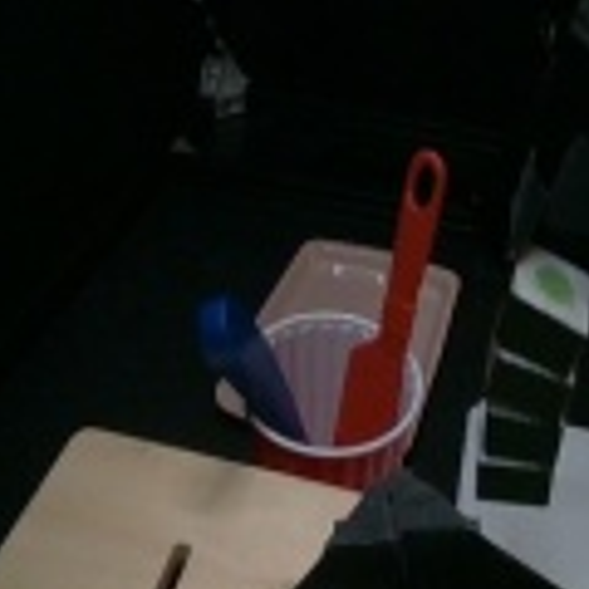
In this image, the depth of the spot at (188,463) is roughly 345 mm.
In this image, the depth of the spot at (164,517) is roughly 324 mm.
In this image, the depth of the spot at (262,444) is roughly 363 mm.
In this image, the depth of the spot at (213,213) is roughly 842 mm.
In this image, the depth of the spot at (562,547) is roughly 449 mm.
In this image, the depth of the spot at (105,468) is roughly 349 mm.
